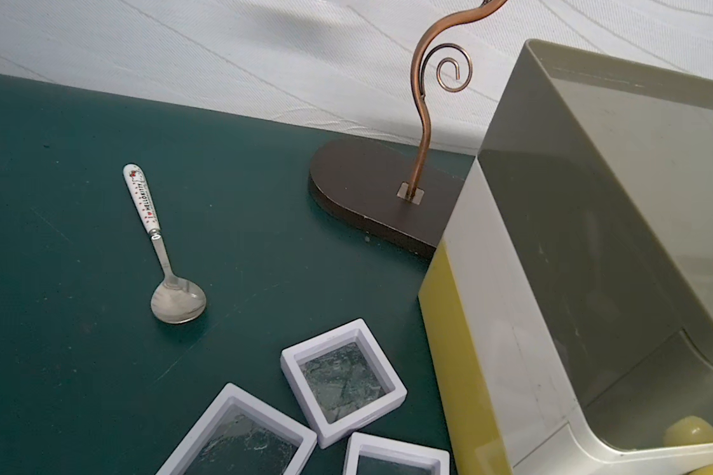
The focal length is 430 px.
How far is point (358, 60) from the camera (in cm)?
47.6
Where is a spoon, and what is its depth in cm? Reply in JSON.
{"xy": [180, 301], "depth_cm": 31.1}
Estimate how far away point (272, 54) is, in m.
0.459
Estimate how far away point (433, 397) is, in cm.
33.3
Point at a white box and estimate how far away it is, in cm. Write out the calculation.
Position in the image: (353, 333)
Edge pixels: (321, 335), (366, 424)
Size in the image = sqrt((366 - 321)^2 + (424 - 335)^2) = 100 px
Real size: about 7.0 cm
Depth = focal length * real size / size in the image = 430 * 7.0 / 100 = 30.1 cm
